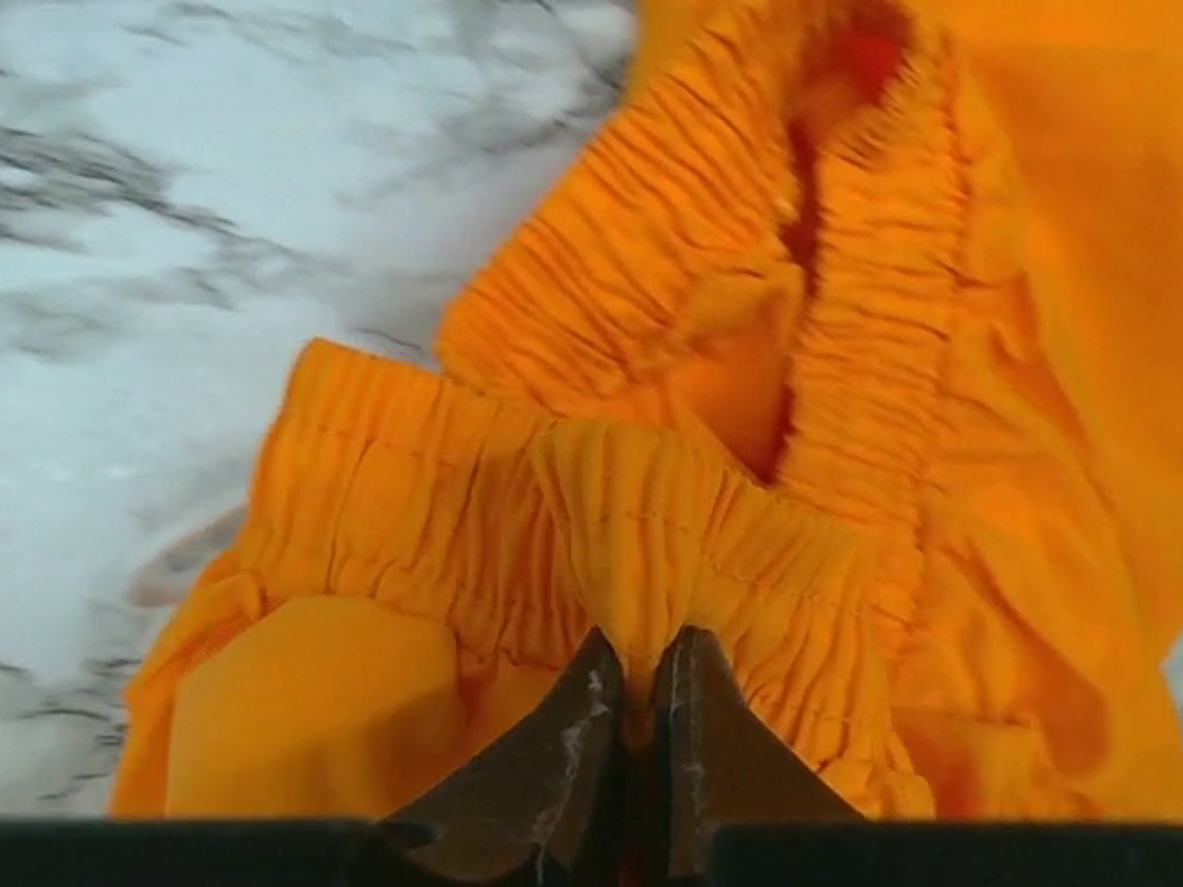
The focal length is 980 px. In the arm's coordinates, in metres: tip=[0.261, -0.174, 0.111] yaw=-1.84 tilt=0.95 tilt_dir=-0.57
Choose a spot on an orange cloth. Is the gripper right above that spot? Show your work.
Orange cloth: pixel (836, 414)
Going straight down, the gripper lands at: (513, 609)
Error right in the picture ≈ 0.057 m
Error up in the picture ≈ 0.044 m
Picture right, in the arm's axes = (cos(yaw), sin(yaw)) = (cos(-1.84), sin(-1.84)) = (-0.266, -0.964)
Picture up, in the arm's axes = (-sin(yaw), cos(yaw)) = (0.964, -0.266)
Move = error right · picture right + error up · picture up = 0.057 · (-0.266, -0.964) + 0.044 · (0.964, -0.266) = (0.027, -0.067) m
New position = tip + move = (0.261, -0.174) + (0.027, -0.067) = (0.288, -0.241) m
Distance to move = √(0.027² + (-0.067)²) = 0.072 m
Lined up (within 0.02 m)? 0.072 ≥ 0.02, so no
